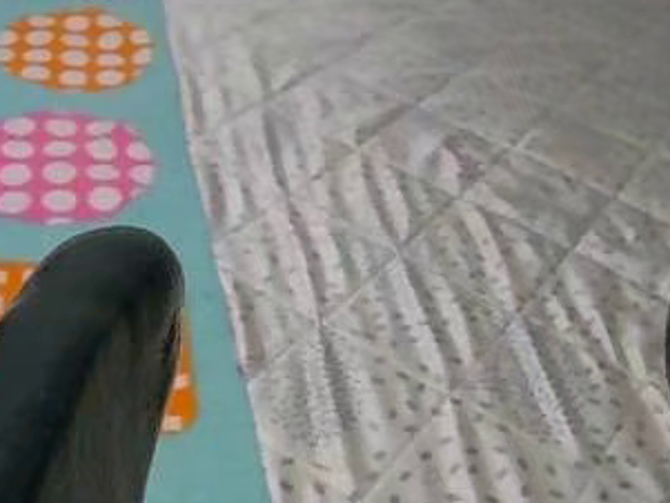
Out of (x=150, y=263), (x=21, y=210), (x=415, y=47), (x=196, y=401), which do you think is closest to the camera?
(x=150, y=263)

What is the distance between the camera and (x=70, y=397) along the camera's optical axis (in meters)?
0.072

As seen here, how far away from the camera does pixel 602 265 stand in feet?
2.188

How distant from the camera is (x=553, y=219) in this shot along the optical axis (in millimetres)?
701

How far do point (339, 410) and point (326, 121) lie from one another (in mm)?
304

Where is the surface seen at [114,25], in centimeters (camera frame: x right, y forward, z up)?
(-19.4, 80.3, 20.0)

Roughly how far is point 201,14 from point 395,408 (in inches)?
18.79

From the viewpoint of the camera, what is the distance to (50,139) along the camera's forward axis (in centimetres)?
66.5

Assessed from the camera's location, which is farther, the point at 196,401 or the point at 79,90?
the point at 79,90

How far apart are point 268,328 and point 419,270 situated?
12.4 centimetres

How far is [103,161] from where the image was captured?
0.655 m

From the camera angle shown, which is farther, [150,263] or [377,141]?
[377,141]

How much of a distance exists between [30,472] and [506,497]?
46.3cm

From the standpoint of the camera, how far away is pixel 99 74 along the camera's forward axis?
73.9cm

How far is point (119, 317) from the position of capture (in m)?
0.084

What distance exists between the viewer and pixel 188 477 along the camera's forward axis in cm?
47.0

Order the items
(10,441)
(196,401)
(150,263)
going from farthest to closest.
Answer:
(196,401) → (150,263) → (10,441)

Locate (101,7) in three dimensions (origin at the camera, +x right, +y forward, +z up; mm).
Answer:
(-211, 822, 221)

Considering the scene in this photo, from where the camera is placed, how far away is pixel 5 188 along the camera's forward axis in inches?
24.27

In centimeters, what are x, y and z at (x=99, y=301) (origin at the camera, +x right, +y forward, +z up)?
(-2.2, 8.4, -0.5)

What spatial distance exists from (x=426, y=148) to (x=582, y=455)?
307mm

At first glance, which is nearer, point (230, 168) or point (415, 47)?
point (230, 168)

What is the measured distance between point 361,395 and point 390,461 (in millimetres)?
48
